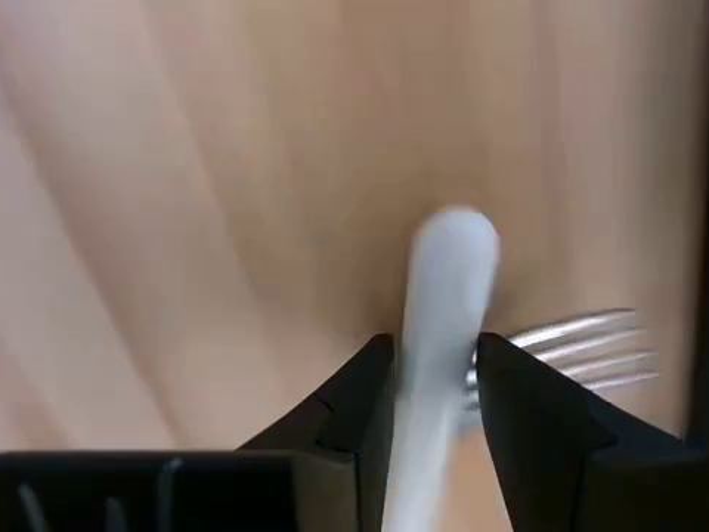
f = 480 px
need distance the cream handle at (446, 296) to the cream-handled utensil at (442, 325)
I need it in inches. Just the number.
Answer:
0.3
I'd like the distance from the camera to the cream handle at (446, 296). I need it in inches. Just the number.
Answer:
4.3
What's the distance to the cream-handled utensil at (442, 325) from the camera position (inches)? Just the number.
Answer:
4.4
How far into the scene is point (353, 343), counting from the camera (inches)? Just the number.
Answer:
4.7
From where this photo was taken, how far away is point (697, 40) (inches)? Just the number.
Answer:
3.8
Give the depth of point (547, 296) relative to the camera. I need it in inches. Just the number.
Answer:
4.7
